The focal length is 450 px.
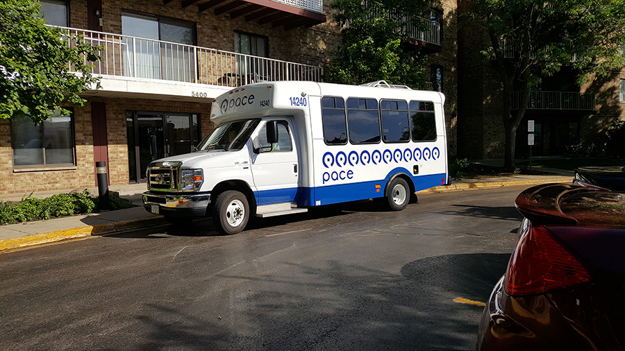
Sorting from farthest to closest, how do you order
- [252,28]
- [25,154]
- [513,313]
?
[252,28], [25,154], [513,313]

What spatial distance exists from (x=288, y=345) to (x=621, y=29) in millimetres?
23027

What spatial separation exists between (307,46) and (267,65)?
86.7 inches

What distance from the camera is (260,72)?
60.1 feet

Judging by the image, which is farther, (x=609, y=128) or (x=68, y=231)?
(x=609, y=128)

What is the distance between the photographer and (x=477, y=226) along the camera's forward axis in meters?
8.16

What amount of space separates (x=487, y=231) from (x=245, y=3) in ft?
41.6

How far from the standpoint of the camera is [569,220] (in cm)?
187

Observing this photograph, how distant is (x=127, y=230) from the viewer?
9086mm

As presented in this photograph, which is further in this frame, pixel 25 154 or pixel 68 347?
pixel 25 154

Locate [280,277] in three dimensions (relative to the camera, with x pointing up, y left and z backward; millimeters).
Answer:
(-1203, 374, -5324)

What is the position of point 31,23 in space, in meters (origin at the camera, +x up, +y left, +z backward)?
(2.93, 5.40, -8.65)

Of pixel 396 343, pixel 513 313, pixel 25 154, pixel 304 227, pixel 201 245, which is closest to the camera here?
pixel 513 313

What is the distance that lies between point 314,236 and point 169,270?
8.80 feet

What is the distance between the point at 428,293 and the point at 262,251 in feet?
9.33

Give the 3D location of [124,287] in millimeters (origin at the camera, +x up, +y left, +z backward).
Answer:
(-1288, 2158, -5172)

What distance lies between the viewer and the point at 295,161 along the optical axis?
9.05 metres

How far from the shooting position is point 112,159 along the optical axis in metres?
15.2

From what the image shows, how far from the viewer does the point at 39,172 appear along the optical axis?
13898 mm

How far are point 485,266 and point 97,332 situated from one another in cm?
429

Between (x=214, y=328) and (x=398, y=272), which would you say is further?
(x=398, y=272)

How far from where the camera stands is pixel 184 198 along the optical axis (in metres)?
7.84

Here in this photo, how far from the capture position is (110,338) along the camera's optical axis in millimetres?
3729
